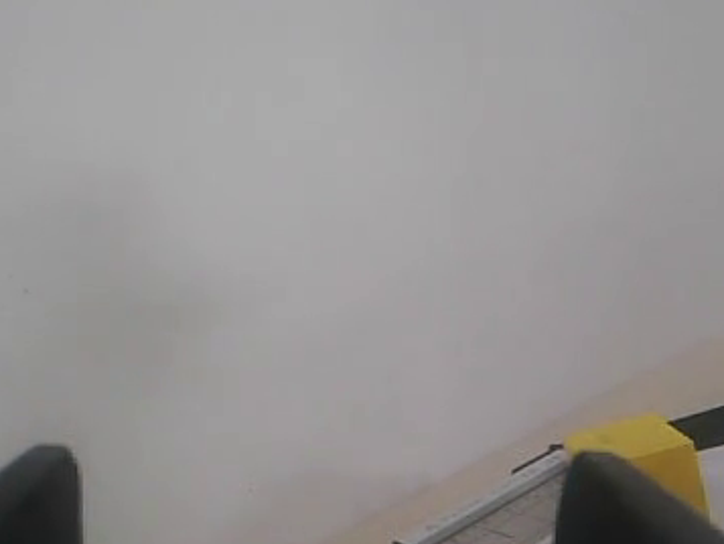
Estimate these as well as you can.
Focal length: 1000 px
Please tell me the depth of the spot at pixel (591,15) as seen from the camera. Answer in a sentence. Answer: It's roughly 39.8 inches from the lens.
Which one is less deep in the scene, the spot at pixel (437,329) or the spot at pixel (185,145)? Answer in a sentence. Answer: The spot at pixel (185,145) is closest.
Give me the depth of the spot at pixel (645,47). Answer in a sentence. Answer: It's 41.6 inches away.
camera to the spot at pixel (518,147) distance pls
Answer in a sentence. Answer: The camera is 37.6 inches from the spot at pixel (518,147).
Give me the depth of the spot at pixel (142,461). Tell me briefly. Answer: About 29.0 inches.
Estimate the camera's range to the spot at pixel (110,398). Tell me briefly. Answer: 28.6 inches from the camera.
